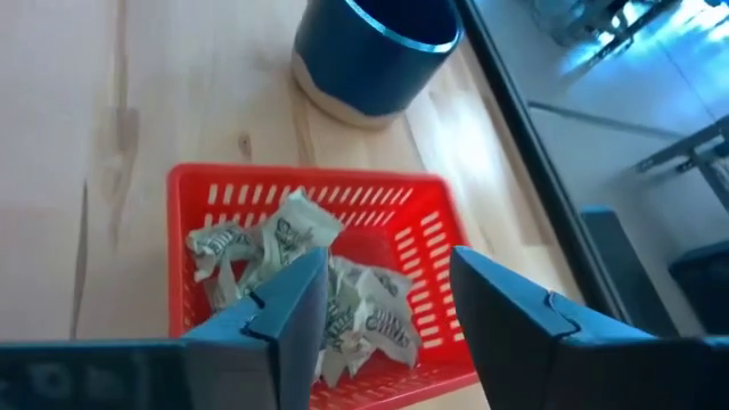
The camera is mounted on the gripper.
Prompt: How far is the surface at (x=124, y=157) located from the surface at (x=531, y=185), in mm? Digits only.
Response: 337

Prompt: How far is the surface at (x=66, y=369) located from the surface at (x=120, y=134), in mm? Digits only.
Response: 212

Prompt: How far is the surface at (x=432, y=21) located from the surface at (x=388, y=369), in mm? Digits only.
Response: 245

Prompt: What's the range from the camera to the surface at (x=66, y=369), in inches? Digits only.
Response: 1.4

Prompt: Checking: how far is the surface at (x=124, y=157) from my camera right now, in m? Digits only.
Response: 0.203

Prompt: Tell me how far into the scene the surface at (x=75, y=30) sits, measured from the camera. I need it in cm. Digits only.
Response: 22.4

